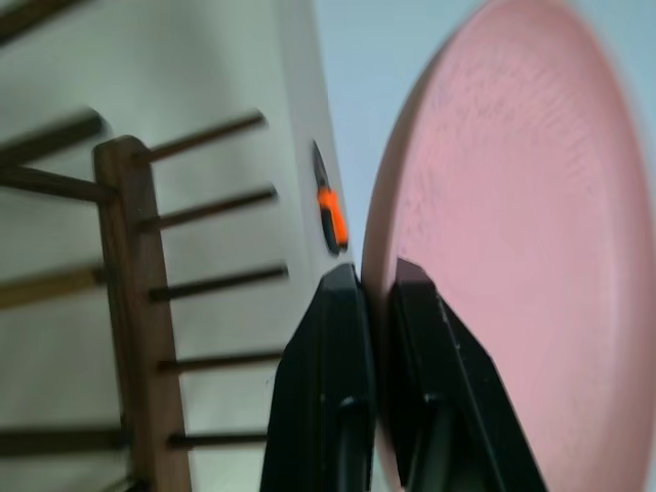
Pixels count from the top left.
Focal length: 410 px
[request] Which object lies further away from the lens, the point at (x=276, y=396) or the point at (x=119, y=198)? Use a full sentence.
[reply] For the point at (x=276, y=396) versus the point at (x=119, y=198), the deeper object is the point at (x=119, y=198).
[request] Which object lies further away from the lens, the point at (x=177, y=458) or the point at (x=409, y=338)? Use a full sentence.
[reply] For the point at (x=177, y=458) versus the point at (x=409, y=338), the deeper object is the point at (x=177, y=458).
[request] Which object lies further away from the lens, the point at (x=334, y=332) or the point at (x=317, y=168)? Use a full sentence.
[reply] For the point at (x=334, y=332) versus the point at (x=317, y=168), the deeper object is the point at (x=317, y=168).
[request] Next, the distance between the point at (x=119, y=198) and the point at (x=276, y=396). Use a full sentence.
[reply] The vector from the point at (x=119, y=198) to the point at (x=276, y=396) has a length of 16.0 cm.
